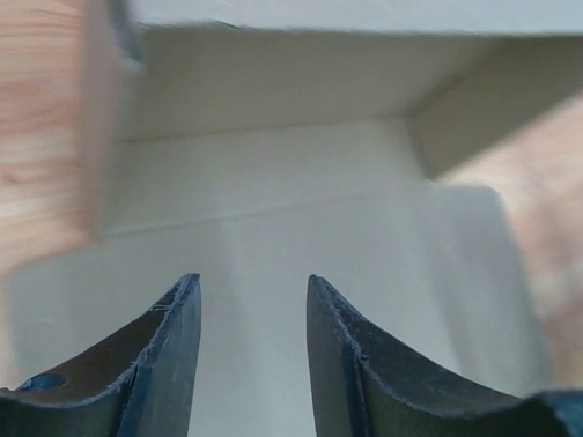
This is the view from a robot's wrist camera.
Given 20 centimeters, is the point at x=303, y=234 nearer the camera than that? No.
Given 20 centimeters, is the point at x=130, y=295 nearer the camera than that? No.
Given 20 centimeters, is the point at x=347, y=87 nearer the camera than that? No.
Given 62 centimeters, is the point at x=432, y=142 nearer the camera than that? Yes.
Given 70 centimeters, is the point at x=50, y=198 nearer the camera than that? Yes.
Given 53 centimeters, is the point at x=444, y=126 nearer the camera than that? Yes.
